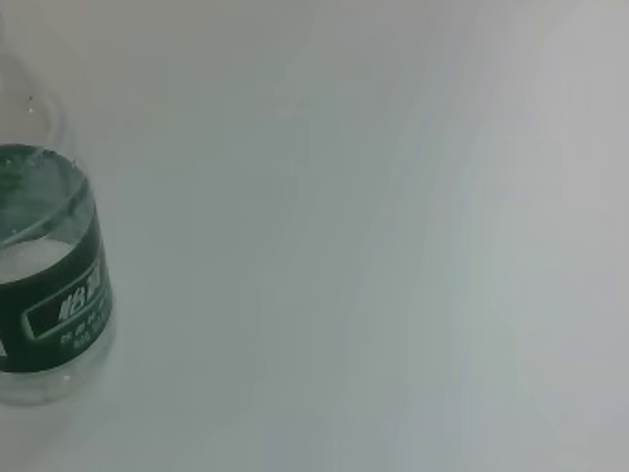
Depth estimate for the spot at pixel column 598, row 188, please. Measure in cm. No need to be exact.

45 cm or so.

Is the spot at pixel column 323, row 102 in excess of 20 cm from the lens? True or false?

True.

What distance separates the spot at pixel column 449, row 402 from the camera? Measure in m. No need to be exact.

Looks like 0.39 m.

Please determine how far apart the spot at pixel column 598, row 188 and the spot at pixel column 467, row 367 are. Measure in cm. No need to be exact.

About 11 cm, straight-line.

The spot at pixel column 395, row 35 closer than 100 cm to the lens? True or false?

True.

